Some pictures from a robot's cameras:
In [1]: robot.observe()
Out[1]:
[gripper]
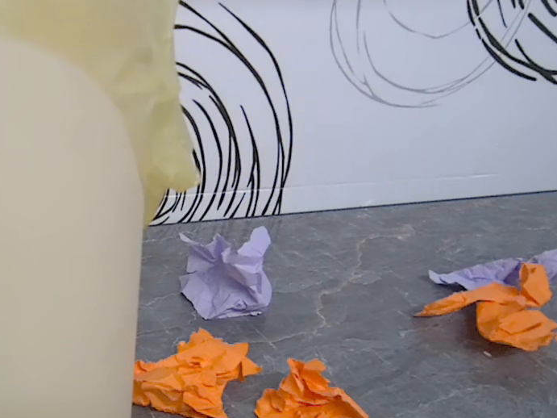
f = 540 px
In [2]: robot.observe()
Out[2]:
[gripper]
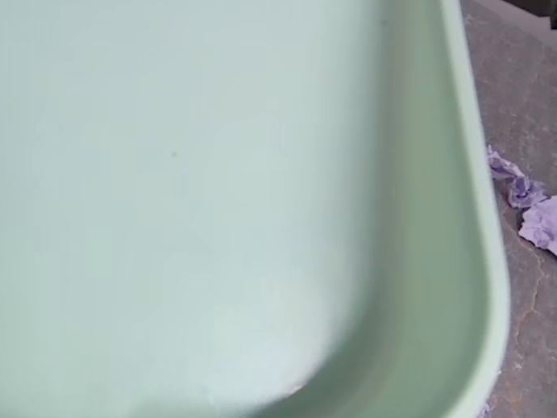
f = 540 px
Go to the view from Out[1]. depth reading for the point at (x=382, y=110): 60.7 centimetres
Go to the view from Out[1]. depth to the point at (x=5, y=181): 9.2 centimetres
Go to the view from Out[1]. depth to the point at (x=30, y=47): 8.6 centimetres
